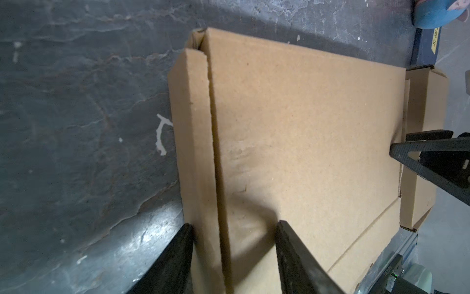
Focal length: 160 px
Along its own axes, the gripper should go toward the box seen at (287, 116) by 3.2 cm to the right and 5.6 cm up.
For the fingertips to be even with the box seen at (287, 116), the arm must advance 3.0 cm.
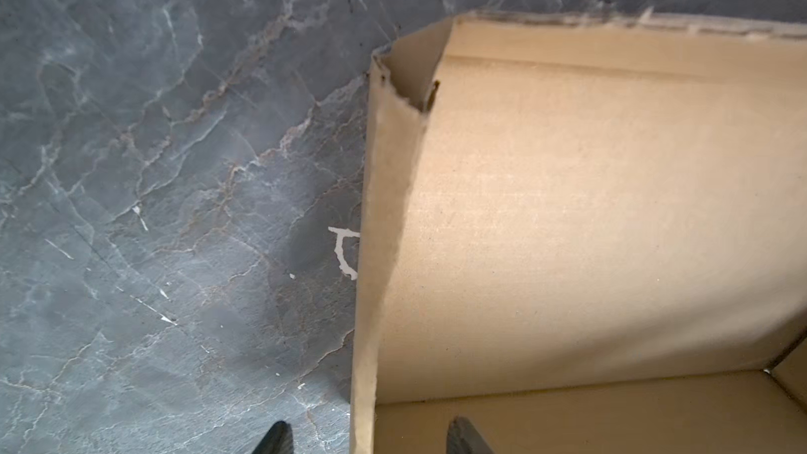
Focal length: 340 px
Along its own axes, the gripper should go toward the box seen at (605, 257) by 10.7 cm to the right and 1.8 cm up.
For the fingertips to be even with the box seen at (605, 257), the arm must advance 7.0 cm.
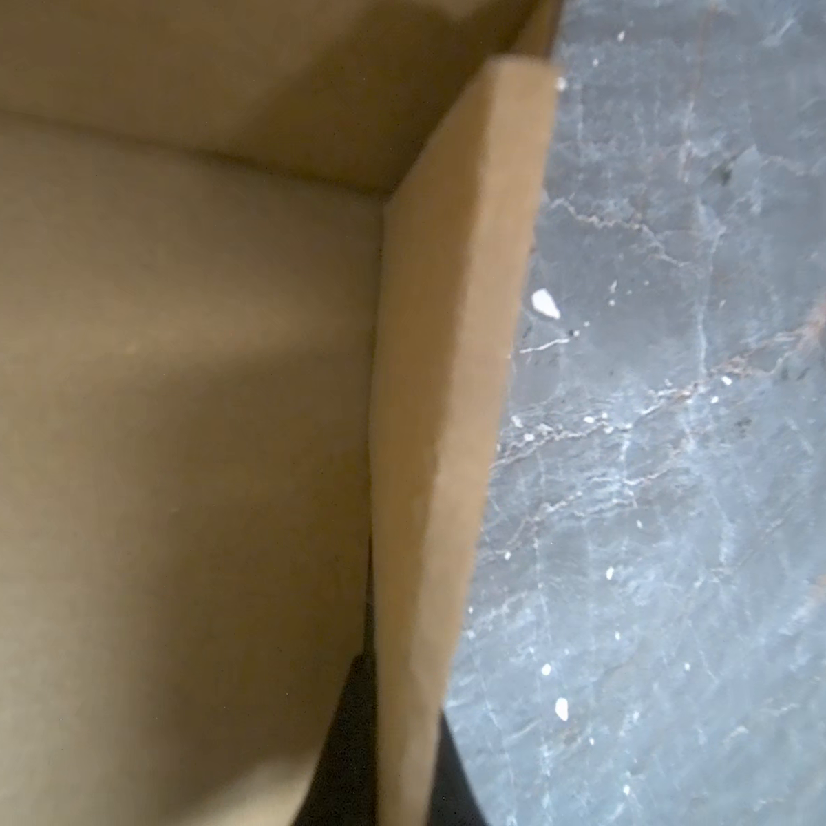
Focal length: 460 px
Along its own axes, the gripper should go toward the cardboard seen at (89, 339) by 4.7 cm to the left and 6.4 cm up.
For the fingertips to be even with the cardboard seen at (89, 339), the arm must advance 1.0 cm.
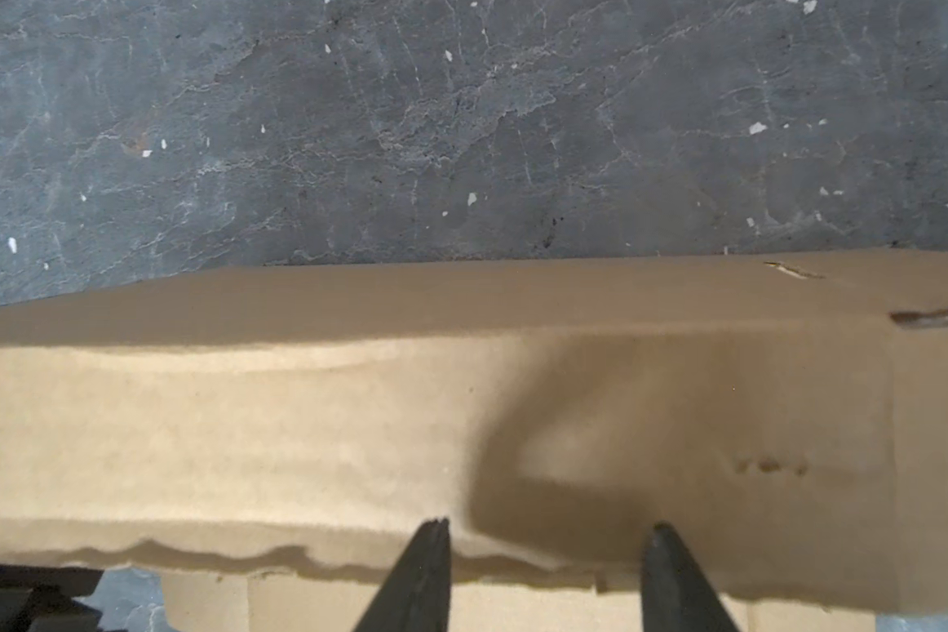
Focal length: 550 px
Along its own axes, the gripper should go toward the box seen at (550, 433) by 0.2 cm to the right and 1.3 cm up.
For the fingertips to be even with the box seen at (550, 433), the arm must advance 1.2 cm.
